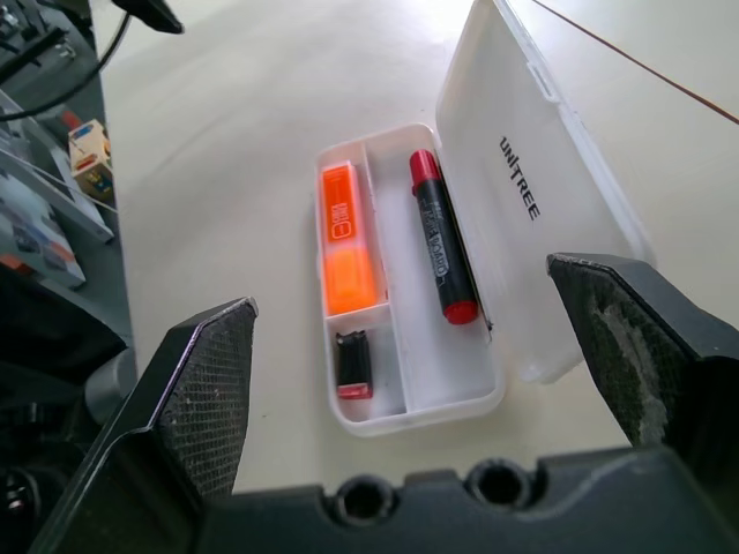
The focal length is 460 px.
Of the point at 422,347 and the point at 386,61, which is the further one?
the point at 386,61

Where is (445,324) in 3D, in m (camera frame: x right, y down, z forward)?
(0.044, 0.026, 0.244)

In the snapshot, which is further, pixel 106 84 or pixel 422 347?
pixel 106 84

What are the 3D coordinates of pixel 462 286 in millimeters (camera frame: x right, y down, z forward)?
(51, 5, 234)

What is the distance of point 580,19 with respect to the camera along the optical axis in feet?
1.209

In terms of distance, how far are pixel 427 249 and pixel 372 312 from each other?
5.4 cm

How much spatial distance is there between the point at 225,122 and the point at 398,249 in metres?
0.214

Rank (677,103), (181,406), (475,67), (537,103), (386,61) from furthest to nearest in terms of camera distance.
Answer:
(386,61) → (677,103) → (475,67) → (537,103) → (181,406)

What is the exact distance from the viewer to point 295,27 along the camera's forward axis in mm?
445

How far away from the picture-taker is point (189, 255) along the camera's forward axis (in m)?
0.316

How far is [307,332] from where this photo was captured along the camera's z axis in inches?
10.35

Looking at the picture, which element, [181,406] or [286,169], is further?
[286,169]

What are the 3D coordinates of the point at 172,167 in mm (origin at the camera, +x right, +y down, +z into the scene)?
(-156, -89, 372)

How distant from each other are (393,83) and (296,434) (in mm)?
281

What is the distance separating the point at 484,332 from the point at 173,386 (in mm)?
192

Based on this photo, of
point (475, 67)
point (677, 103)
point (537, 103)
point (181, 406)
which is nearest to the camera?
point (181, 406)

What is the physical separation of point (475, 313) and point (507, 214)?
53 millimetres

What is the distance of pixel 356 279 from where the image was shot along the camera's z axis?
254 millimetres

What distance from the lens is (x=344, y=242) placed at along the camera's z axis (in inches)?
10.60

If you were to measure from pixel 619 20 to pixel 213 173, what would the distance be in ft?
1.128

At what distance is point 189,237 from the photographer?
32.6 cm

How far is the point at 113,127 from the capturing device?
424 millimetres

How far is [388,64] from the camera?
38.5cm
